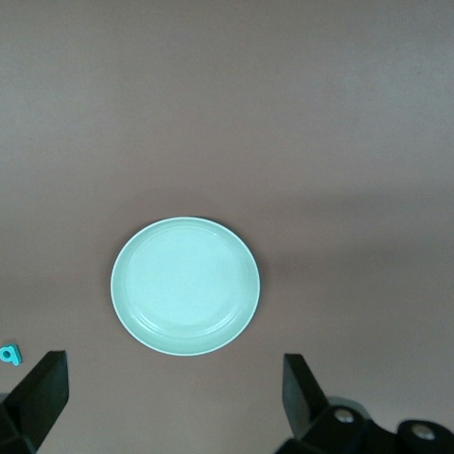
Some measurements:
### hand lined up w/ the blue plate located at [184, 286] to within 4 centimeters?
no

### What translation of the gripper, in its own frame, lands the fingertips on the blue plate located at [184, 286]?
left: 1.1 centimeters; down: 6.1 centimeters; forward: 34.3 centimeters

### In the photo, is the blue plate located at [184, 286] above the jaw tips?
yes

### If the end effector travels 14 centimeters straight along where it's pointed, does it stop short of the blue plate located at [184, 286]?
yes

